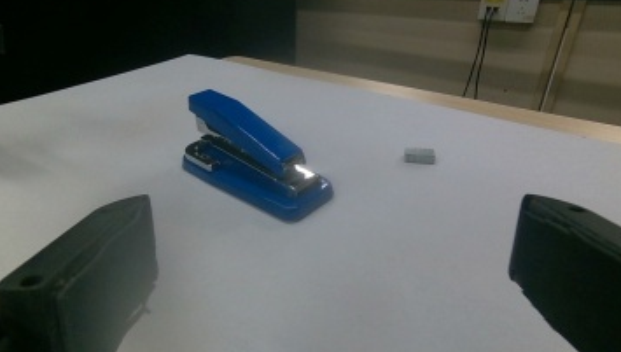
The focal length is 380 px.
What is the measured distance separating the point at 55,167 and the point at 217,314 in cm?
24.1

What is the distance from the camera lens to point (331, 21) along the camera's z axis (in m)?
1.654

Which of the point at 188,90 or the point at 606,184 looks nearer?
the point at 606,184

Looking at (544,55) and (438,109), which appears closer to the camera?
(438,109)

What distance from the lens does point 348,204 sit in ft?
0.896

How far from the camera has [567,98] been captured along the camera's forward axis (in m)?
1.306

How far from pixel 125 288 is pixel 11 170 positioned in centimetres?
34.0

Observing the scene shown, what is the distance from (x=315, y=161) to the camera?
1.072 ft

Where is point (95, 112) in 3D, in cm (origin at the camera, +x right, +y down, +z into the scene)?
(-25.6, -7.5, 44.5)

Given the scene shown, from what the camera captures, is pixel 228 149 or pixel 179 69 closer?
pixel 228 149

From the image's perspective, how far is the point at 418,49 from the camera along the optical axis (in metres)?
1.493

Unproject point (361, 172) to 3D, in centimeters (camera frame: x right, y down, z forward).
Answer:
(4.1, -0.3, 31.1)

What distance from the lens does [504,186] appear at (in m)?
0.287

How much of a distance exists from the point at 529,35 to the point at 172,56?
113.8 centimetres

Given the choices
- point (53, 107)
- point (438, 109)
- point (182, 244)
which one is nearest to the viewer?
point (182, 244)

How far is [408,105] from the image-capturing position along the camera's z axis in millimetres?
432

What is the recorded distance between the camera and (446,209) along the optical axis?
265 millimetres

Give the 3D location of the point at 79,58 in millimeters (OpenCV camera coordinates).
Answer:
(-498, -253, 805)

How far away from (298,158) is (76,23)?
2.525 feet

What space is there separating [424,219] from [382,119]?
16.9cm

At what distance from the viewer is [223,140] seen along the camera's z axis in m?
0.307

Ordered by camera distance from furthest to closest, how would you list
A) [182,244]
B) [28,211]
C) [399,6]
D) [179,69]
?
[399,6], [179,69], [28,211], [182,244]

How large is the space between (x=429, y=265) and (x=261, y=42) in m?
1.175
